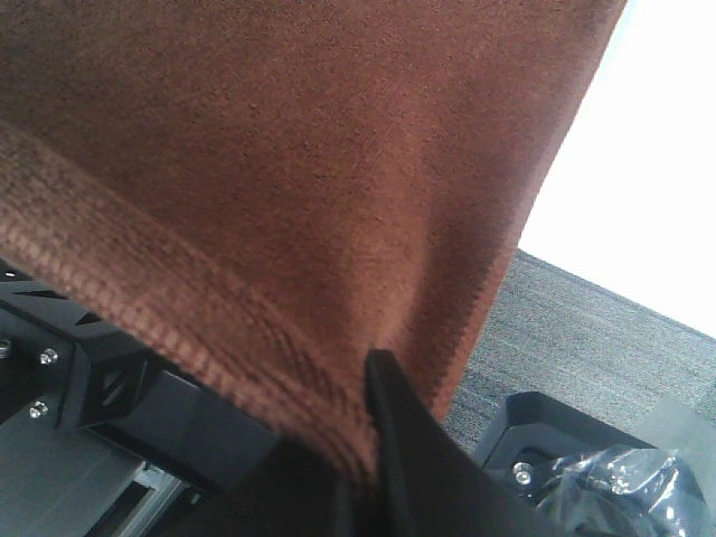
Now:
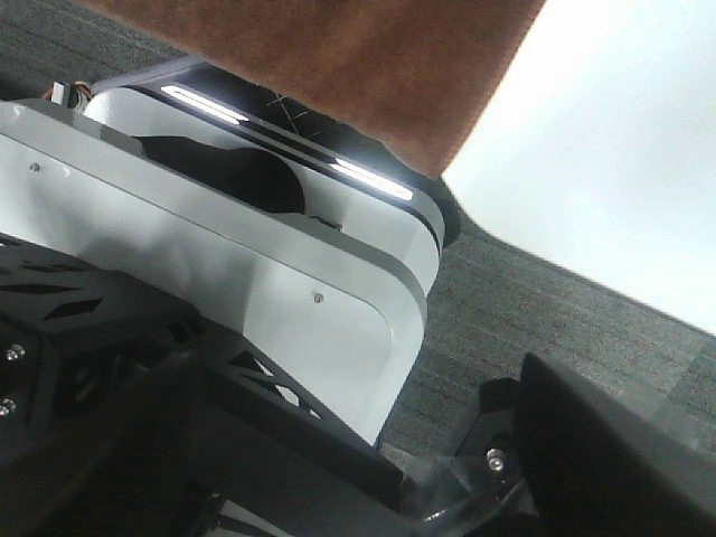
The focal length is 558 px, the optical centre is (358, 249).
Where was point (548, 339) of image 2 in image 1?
[570, 352]
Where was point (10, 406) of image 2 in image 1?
[41, 409]
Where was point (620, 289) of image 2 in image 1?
[643, 303]
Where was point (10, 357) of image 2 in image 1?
[44, 361]
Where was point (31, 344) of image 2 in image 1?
[65, 349]
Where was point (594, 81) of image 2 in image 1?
[618, 96]
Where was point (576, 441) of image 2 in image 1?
on the gripper
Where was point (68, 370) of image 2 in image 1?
[98, 375]
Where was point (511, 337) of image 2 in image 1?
[532, 349]
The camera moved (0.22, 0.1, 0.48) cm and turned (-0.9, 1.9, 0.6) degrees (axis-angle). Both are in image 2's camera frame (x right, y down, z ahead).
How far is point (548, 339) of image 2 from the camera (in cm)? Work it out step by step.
Same point in image 1: (570, 352)
Lens distortion: small
Without the rotation = (570, 352) rotated by (0.9, -1.9, -0.6) degrees = (550, 340)
Shift in x = 550 − 548 = 2 px, too small to triangulate
Depth ≈ 122.1 cm
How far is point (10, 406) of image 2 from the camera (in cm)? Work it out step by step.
Same point in image 1: (41, 409)
Lens distortion: small
Without the rotation = (41, 409) rotated by (0.9, -1.9, -0.6) degrees = (19, 406)
Shift in x = 19 − 10 = 9 px, too small to triangulate
Depth ≈ 30.4 cm
